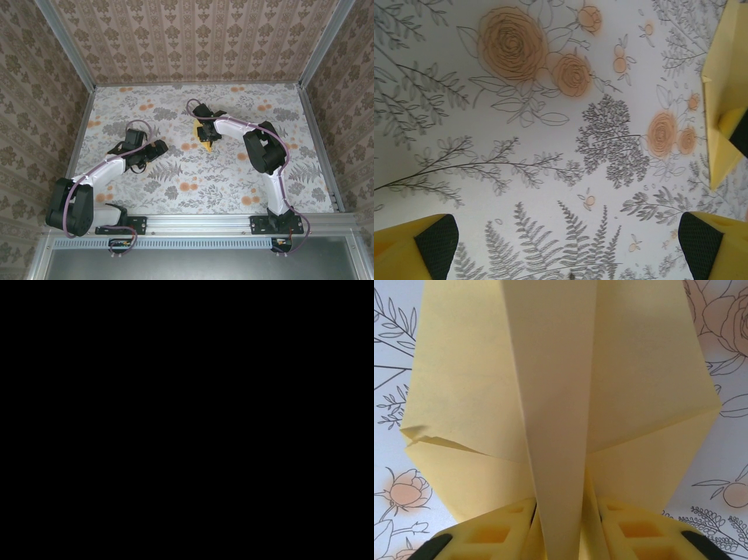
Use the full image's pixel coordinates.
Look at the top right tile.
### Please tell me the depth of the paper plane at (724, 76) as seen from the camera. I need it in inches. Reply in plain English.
The depth is 9.6 inches.

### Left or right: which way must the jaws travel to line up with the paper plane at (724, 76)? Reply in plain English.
Confirmed: right.

